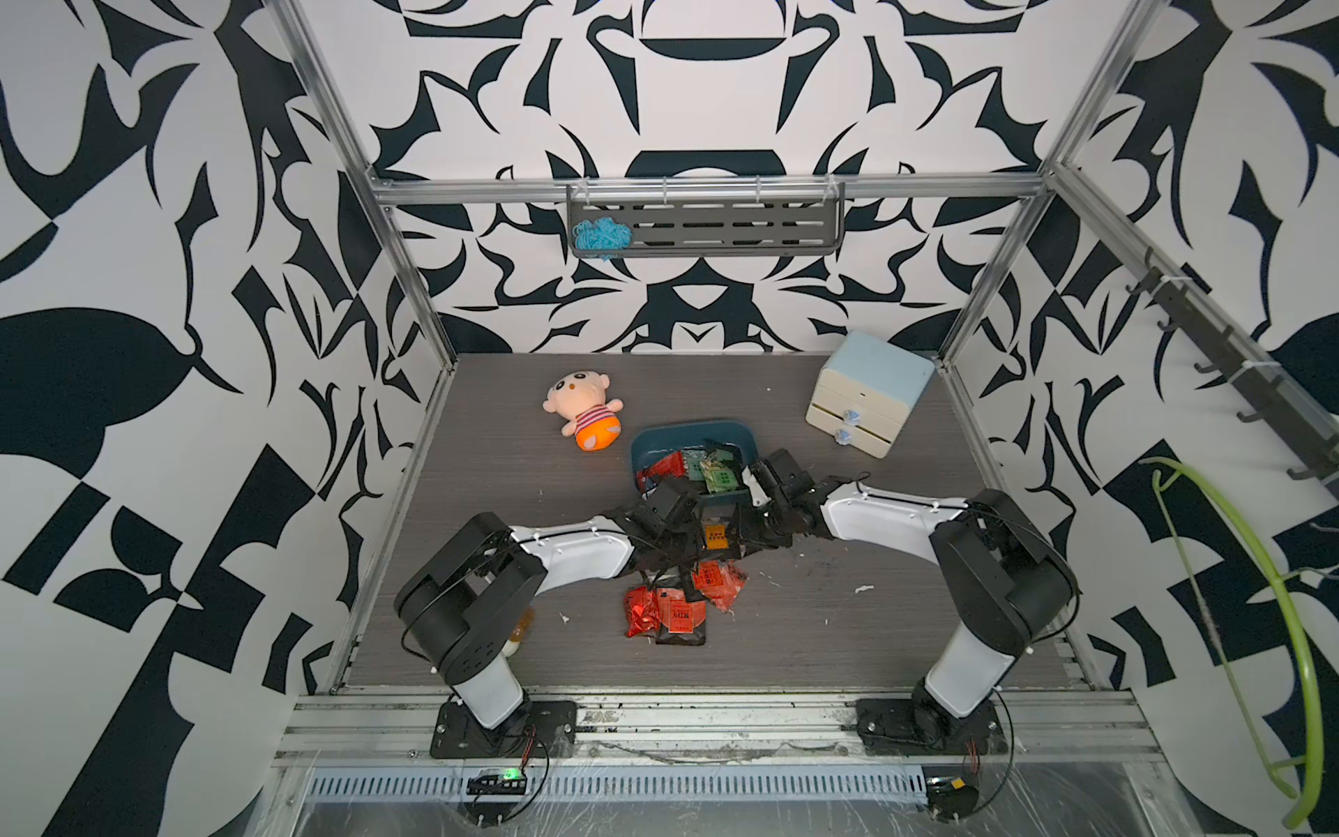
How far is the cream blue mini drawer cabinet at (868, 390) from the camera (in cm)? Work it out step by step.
Actual size ≈ 20.7 cm
Edges: (841, 438), (894, 343)
Size in the image = √((894 − 841)² + (438 − 343)²) = 109 px
Focal length ≈ 530 px
Distance = focal length × actual size / size in the image = 530 × 20.7 / 109 = 100.7 cm
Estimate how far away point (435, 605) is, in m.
0.448
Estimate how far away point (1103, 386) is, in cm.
82.7
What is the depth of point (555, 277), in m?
1.109
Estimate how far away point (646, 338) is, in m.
1.232
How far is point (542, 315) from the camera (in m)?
1.178
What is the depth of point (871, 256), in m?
1.072
